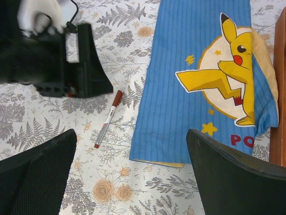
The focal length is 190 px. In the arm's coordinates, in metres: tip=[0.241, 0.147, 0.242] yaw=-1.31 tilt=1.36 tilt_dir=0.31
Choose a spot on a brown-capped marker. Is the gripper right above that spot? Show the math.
Brown-capped marker: pixel (108, 118)
Going straight down, the gripper lands at: (162, 177)
Error right in the image: about -0.111 m
Error up in the image: about 0.127 m
Image right, in the arm's axes = (cos(yaw), sin(yaw)) = (cos(-1.31), sin(-1.31)) = (0.258, -0.966)
Image up, in the arm's axes = (-sin(yaw), cos(yaw)) = (0.966, 0.258)
Move = error right * image right + error up * image up = -0.111 * (0.258, -0.966) + 0.127 * (0.966, 0.258) = (0.094, 0.140) m
Target = tip + move = (0.241, 0.147) + (0.094, 0.140) = (0.335, 0.287) m
Distance to move = sqrt(0.094^2 + 0.140^2) = 0.169 m
Lined up (within 0.02 m)? 0.169 >= 0.02, so no
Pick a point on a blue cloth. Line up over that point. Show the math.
Blue cloth: pixel (192, 89)
Going straight down, the gripper lands at: (162, 177)
Error right in the image: about 0.076 m
Error up in the image: about 0.174 m
Image right, in the arm's axes = (cos(yaw), sin(yaw)) = (cos(-1.31), sin(-1.31)) = (0.258, -0.966)
Image up, in the arm's axes = (-sin(yaw), cos(yaw)) = (0.966, 0.258)
Move = error right * image right + error up * image up = 0.076 * (0.258, -0.966) + 0.174 * (0.966, 0.258) = (0.188, -0.029) m
Target = tip + move = (0.241, 0.147) + (0.188, -0.029) = (0.429, 0.118) m
Distance to move = sqrt(0.188^2 + (-0.029)^2) = 0.190 m
Lined up already (within 0.02 m)? 0.190 >= 0.02, so no
